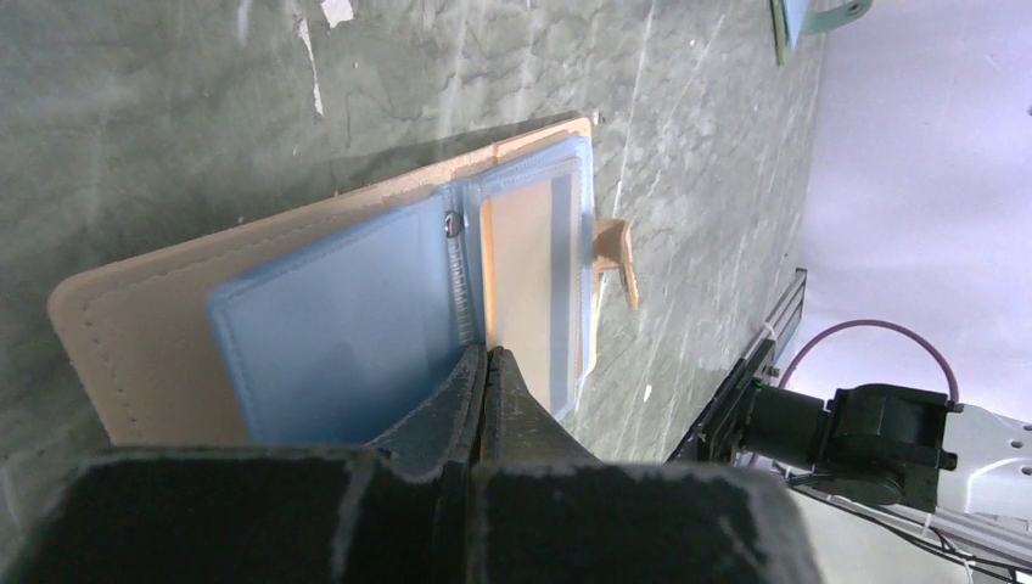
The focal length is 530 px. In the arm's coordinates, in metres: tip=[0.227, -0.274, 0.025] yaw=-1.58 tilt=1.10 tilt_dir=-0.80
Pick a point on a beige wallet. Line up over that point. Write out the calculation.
Beige wallet: pixel (127, 307)
Spot straight below the gripper: (456, 347)
Offset right in the image ~ -0.082 m
Offset up in the image ~ 0.028 m
Image right, in the arm's axes = (cos(yaw), sin(yaw)) = (cos(-1.58), sin(-1.58)) = (-0.009, -1.000)
Image up, in the arm's axes = (-sin(yaw), cos(yaw)) = (1.000, -0.009)
Move = offset right * image right + offset up * image up = -0.082 * (-0.009, -1.000) + 0.028 * (1.000, -0.009) = (0.029, 0.082) m
Target = tip + move = (0.227, -0.274) + (0.029, 0.082) = (0.256, -0.192) m
Length of the move = sqrt(0.029**2 + 0.082**2) = 0.087 m
Lined up before moving (within 0.02 m)? 0.087 >= 0.02, so no
